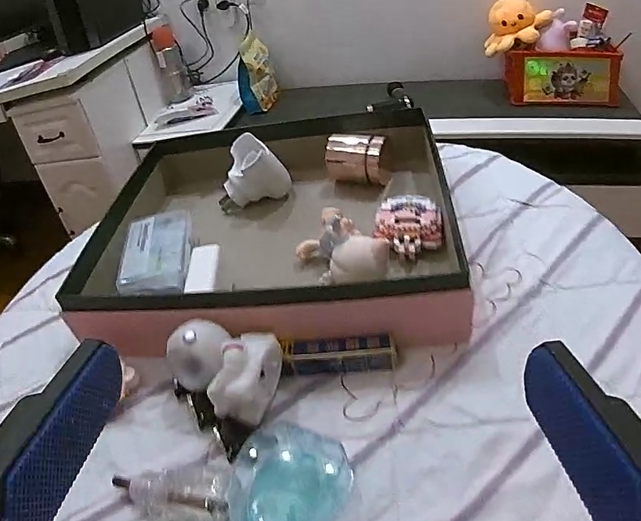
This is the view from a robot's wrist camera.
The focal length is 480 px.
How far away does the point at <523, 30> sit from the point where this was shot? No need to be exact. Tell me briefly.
Looks like 42 inches.
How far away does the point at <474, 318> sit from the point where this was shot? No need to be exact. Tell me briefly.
Looks like 12 inches.
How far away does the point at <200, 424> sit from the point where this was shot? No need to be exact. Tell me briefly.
Looks like 11 inches.
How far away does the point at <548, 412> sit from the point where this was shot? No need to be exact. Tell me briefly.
Looks like 4 inches.
